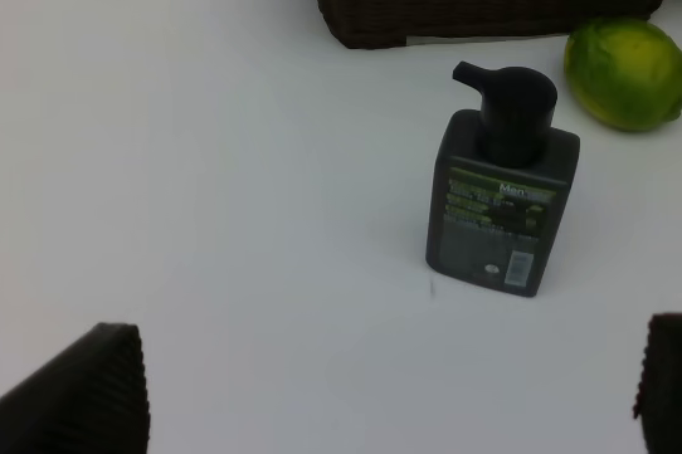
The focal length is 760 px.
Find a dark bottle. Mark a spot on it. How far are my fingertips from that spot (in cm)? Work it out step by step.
Where the fingertips would meet: pixel (392, 342), depth ≈ 12.4 cm
Dark bottle: pixel (506, 167), depth ≈ 34.7 cm
Ahead = object depth − fingertip depth = 34.7 − 12.4 = 22.3 cm
Right of the fingertips ≈ 5.8 cm
Down from the fingertips ≈ -2.5 cm
Total distance = √(ahead² + right² + down²) = √(22.3² + 5.8² + (-2.5)²) = 23.2 cm
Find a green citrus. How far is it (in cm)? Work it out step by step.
Location: (629, 73)
Edges: (627, 19), (627, 130)
Apparent size = 130 − 19 = 111 px
Physical size ≈ 6.9 cm
Distance from the camera = focal length × physical size ÷ apparent size = 760 × 6.9 ÷ 111 = 47.2 cm
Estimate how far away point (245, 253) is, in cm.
42.9
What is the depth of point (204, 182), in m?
0.461
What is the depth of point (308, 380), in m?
0.382
